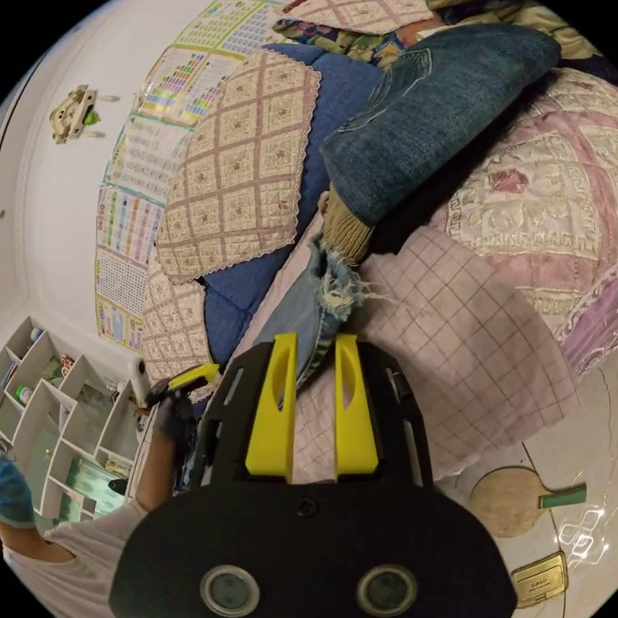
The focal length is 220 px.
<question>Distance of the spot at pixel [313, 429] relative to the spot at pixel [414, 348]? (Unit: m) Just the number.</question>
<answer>0.192</answer>
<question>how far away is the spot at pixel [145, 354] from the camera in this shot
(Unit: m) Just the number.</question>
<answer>1.635</answer>
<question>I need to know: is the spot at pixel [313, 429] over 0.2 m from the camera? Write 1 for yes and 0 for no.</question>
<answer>1</answer>
